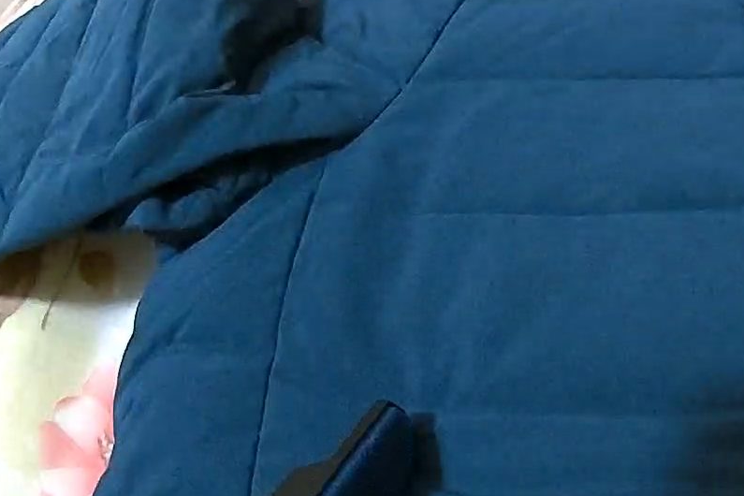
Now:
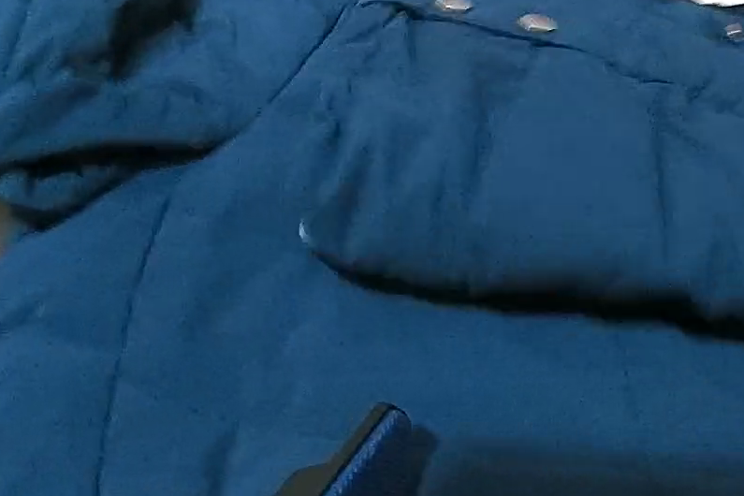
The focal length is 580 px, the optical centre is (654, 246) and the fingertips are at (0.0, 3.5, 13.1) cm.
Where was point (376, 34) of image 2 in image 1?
out of view
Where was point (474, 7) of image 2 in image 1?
out of view
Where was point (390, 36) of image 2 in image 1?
out of view
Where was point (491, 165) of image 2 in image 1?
[647, 95]
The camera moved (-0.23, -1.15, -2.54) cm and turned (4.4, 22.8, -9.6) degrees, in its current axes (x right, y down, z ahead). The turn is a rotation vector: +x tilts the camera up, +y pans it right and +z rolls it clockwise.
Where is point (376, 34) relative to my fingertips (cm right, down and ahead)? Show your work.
Same point in image 1: out of view, so can't triangulate
Depth by eye ≈ 18.2 cm
Right of the camera ≈ -10.0 cm
Down from the camera ≈ -7.7 cm
From the fingertips = (right, down, depth) − fingertips = (-10.0, -7.7, 18.2) − (0.0, 3.5, 13.1) = (-10.0, -11.2, 5.1) cm
Between the fingers? no
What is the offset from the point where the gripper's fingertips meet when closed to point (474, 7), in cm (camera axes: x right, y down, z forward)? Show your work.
Same point in image 1: out of view, so can't triangulate
Depth by eye ≈ 21.1 cm
Right of the camera ≈ -7.2 cm
Down from the camera ≈ -9.6 cm
From the fingertips = (right, down, depth) − fingertips = (-7.2, -9.6, 21.1) − (0.0, 3.5, 13.1) = (-7.2, -13.1, 8.0) cm
Between the fingers? no
